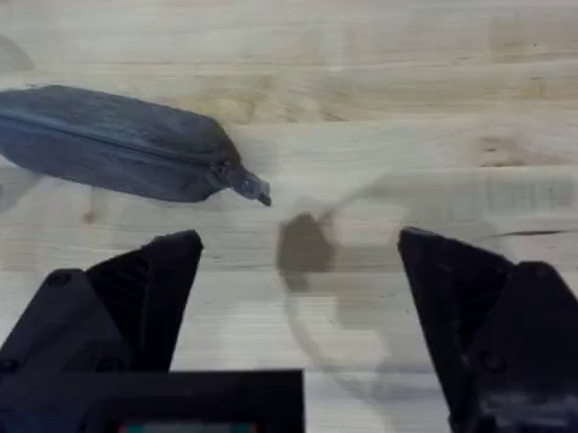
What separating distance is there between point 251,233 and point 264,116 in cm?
11.0

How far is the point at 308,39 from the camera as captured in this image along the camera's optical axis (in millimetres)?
402

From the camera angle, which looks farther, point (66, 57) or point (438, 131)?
point (66, 57)

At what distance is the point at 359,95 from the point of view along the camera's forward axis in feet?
1.296

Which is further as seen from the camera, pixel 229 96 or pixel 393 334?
pixel 229 96

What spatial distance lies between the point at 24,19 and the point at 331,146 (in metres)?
0.335

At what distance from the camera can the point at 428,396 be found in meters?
0.381

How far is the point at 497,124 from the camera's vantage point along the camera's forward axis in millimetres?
378

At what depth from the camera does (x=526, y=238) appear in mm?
373

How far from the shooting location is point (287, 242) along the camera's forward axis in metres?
0.401

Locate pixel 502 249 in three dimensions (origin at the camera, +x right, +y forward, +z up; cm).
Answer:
(18.3, 37.5, -2.8)

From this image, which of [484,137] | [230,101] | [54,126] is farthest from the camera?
[230,101]

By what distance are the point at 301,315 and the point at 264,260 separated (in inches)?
2.37

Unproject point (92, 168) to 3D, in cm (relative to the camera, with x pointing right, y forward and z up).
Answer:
(-16.0, 36.1, 3.9)

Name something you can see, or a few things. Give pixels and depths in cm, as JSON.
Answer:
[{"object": "closed bag", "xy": [100, 143], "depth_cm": 32.9}]

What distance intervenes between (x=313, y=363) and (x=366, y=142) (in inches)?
8.04

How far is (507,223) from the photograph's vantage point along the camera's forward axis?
375mm

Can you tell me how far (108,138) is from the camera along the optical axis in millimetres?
327
